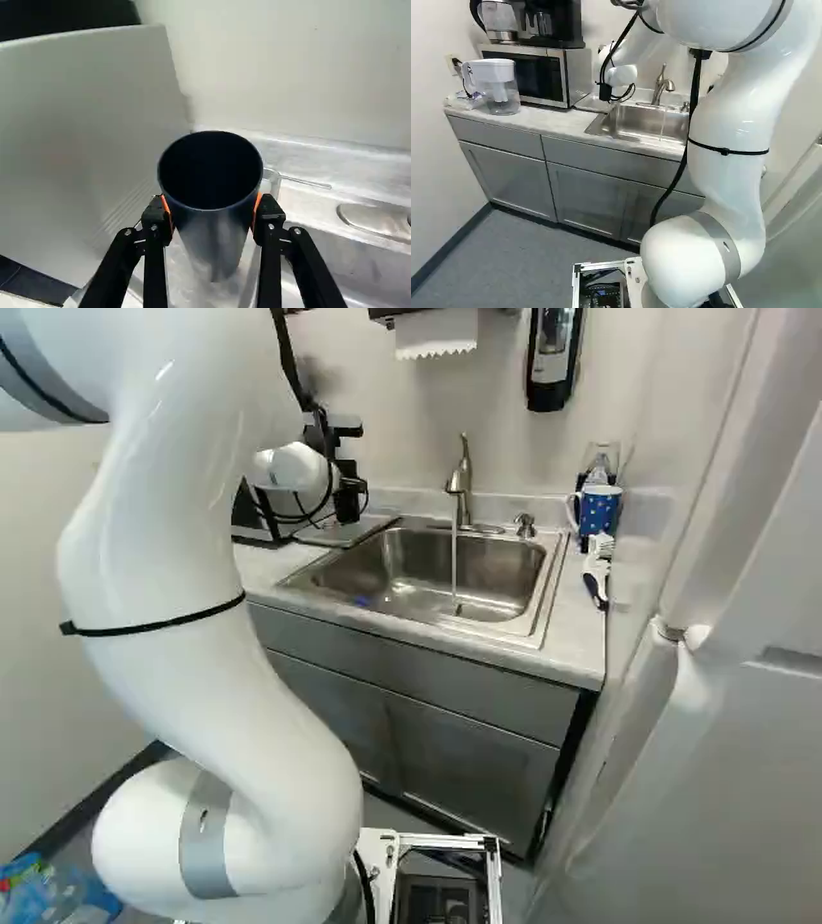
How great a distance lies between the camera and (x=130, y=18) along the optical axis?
0.24m

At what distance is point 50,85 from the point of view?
0.15 metres

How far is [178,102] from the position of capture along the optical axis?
0.33 m

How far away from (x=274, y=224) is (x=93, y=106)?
9.66 inches

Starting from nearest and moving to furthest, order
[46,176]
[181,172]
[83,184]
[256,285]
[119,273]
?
[119,273] → [181,172] → [46,176] → [83,184] → [256,285]

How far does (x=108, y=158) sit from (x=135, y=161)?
4.6 centimetres

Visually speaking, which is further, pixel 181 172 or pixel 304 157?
pixel 304 157

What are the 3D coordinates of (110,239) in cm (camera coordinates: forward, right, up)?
(25.1, -16.7, -13.0)

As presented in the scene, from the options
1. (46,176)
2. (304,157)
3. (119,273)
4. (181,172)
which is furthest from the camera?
(304,157)

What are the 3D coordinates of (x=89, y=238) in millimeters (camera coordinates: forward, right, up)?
(220, -177, -113)

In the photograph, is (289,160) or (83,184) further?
(289,160)

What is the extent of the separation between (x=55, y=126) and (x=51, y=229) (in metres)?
0.12

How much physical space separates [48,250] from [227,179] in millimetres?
229

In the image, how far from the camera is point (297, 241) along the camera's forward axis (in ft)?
0.36

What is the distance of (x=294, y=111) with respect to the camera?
12.92 inches

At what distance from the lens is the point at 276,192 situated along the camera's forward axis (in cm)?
34.4

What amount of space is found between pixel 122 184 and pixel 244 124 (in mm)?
302

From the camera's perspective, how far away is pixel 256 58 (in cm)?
30.0

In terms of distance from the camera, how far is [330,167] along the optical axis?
338 mm

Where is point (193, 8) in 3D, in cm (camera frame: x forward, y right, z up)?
(29.1, -3.5, 29.4)

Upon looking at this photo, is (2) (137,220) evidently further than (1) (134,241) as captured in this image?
Yes

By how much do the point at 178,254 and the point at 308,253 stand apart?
9.64 inches

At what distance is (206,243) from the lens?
108mm
